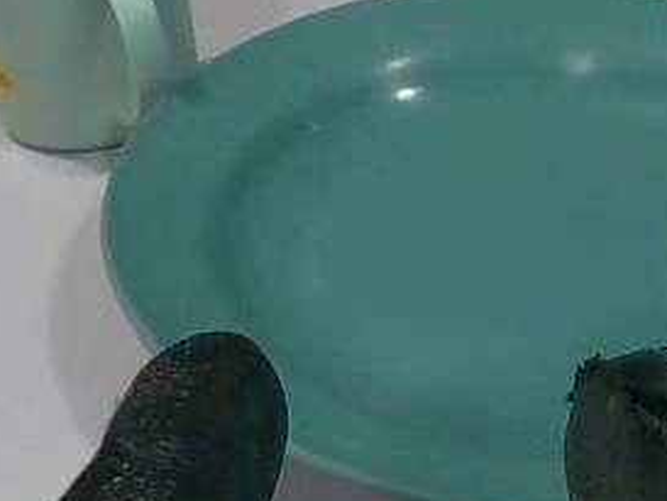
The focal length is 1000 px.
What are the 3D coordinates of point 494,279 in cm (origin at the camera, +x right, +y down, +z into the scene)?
(4.2, 0.8, 26.2)

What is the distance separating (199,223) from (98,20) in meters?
0.086

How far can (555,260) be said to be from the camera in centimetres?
26.6

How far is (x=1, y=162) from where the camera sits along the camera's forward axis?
34.6 cm

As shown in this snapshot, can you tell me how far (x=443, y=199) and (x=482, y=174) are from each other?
0.66 inches

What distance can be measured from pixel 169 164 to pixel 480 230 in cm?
8.9

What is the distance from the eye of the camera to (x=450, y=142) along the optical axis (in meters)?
0.312

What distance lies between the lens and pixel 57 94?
0.329 metres

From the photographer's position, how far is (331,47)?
0.336 metres

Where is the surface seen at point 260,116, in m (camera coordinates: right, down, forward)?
(-0.023, -0.041, 0.313)

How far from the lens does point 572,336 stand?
242mm

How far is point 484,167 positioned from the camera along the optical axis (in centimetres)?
30.1

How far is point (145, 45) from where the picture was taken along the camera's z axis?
0.302m

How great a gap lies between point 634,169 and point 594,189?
0.050 feet

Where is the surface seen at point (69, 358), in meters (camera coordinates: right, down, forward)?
(-0.069, 0.028, 0.259)

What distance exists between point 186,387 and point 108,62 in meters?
0.253

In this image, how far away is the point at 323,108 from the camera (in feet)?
1.060

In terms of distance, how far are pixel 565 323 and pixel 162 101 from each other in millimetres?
139
